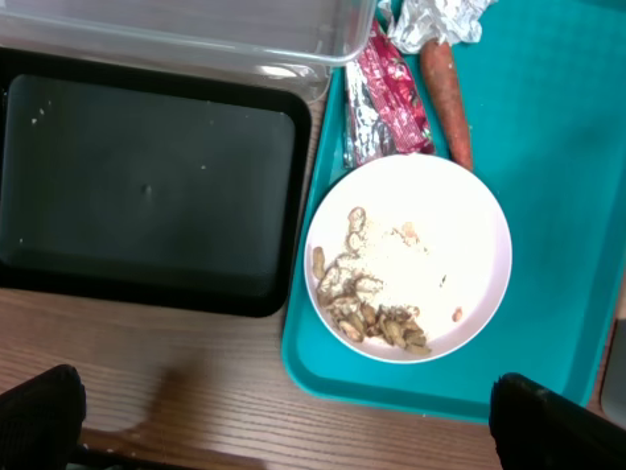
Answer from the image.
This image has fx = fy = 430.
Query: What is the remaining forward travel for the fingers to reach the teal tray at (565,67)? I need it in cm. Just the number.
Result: 34.9
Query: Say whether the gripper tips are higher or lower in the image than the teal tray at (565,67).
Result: lower
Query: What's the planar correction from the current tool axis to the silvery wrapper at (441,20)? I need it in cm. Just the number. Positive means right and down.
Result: (12.5, -7.9)
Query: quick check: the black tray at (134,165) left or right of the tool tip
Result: left
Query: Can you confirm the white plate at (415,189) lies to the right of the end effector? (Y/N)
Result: Y
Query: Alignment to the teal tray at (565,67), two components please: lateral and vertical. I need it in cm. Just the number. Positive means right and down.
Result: (25.4, -4.1)
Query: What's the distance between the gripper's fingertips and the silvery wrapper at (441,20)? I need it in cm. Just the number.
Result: 35.4
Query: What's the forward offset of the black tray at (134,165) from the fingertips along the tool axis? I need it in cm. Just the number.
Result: 29.4
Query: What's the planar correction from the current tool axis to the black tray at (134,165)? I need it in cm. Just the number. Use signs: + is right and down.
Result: (-13.6, 3.5)
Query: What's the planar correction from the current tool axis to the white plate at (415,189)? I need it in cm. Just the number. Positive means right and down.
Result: (11.3, 5.7)
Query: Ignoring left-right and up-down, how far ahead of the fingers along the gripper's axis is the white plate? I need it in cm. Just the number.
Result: 29.3
